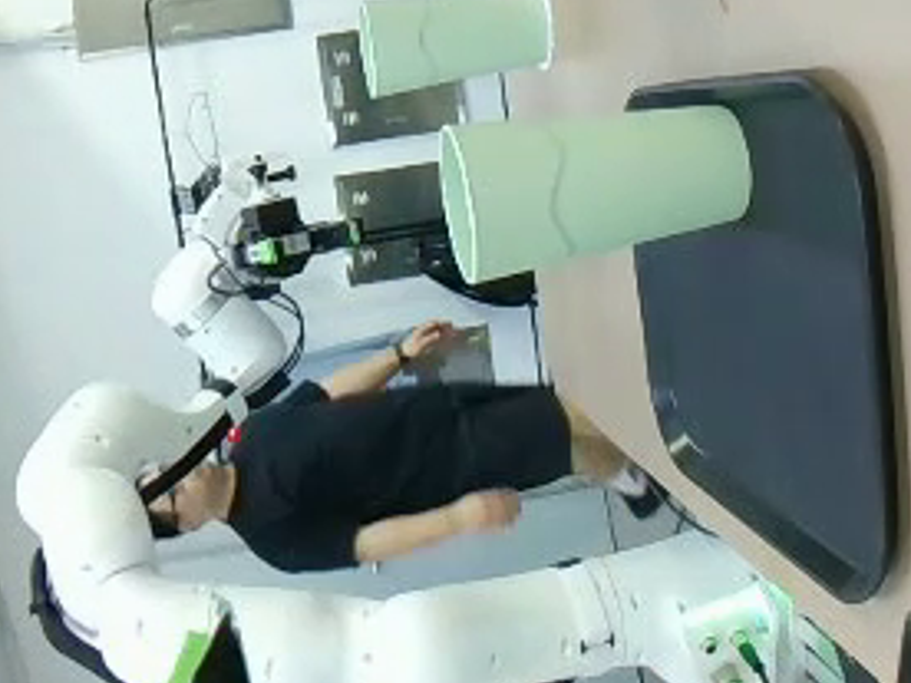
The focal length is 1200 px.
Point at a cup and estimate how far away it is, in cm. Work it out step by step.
Pixel: (539, 193)
Edges: (586, 121), (607, 248)
Apparent size = √((607 − 586)² + (248 − 121)²) = 129 px
Physical size ≈ 6.8 cm
Distance = focal length × physical size ÷ apparent size = 1200 × 6.8 ÷ 129 = 63.3 cm
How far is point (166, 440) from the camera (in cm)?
126.1
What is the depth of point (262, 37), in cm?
416.4
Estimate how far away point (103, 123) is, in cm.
405.8
